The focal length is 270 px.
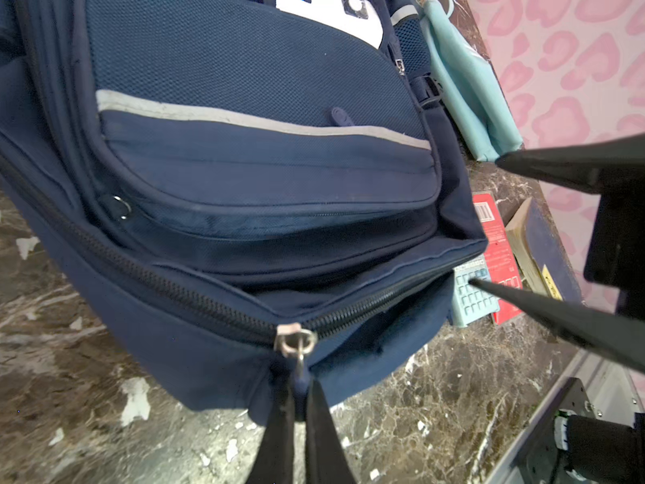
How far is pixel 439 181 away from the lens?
0.213 metres

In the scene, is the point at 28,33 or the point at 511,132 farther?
the point at 511,132

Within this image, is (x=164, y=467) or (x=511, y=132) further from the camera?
(x=511, y=132)

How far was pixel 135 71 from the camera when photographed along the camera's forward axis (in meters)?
0.111

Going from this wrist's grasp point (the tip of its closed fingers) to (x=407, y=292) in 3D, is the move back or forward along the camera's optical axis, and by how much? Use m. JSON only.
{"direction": "forward", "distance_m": 0.044}

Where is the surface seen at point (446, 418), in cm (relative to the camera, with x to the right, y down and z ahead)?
(12.2, 16.5, 28.3)

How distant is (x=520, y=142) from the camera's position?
0.406 meters

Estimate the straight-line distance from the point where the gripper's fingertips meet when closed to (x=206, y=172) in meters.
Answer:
0.091

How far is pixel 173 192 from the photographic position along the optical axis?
0.337 ft

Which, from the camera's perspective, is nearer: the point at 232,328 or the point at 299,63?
the point at 232,328

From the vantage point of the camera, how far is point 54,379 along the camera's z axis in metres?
0.132

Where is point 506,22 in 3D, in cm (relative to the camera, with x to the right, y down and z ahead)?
(38.3, -43.0, 60.6)

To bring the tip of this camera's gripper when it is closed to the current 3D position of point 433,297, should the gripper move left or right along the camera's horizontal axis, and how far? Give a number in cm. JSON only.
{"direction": "right", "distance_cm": 7.6}

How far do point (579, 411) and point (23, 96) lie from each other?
0.638m

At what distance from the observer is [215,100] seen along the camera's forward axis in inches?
5.08

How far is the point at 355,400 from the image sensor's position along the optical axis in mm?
231

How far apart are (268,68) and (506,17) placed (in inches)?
27.57

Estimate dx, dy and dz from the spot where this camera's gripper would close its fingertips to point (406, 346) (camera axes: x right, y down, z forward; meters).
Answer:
(0.054, 0.002, 0.059)

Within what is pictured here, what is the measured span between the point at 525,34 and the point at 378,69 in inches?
23.14

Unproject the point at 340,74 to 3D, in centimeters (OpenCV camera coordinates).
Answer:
(1.1, -11.0, 19.1)

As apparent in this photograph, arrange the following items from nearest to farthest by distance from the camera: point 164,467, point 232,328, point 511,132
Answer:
point 232,328
point 164,467
point 511,132

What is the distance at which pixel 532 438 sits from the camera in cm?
34.5

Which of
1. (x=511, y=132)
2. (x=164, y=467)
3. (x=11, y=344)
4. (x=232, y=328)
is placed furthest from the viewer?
(x=511, y=132)

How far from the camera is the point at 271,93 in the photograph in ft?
0.498

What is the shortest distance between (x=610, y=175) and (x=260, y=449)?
8.15 inches

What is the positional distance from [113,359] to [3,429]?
5.0cm

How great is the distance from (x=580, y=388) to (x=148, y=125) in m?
0.607
